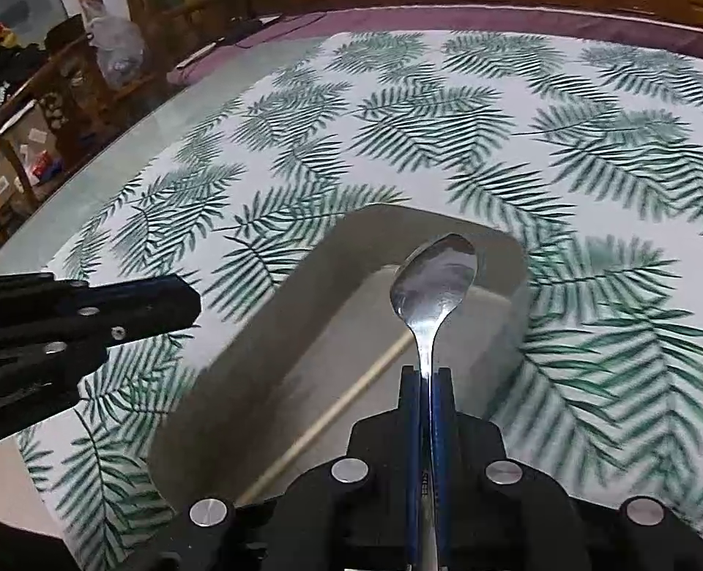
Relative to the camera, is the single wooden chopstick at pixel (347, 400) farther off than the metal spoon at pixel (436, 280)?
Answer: Yep.
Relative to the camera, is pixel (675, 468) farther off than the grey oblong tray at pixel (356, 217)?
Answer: Nope.
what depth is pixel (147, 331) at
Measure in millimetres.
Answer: 163 millimetres.
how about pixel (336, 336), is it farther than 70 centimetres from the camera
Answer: Nope.
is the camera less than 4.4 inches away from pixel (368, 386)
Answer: Nope.
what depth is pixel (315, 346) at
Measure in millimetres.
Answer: 285 millimetres.
